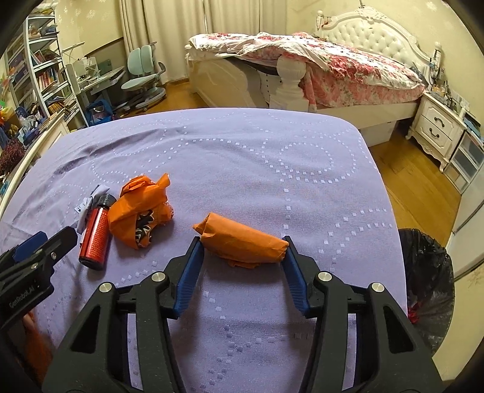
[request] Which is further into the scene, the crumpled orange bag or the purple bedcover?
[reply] The purple bedcover.
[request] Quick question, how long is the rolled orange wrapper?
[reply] 55 millimetres.
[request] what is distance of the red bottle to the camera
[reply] 113 millimetres.
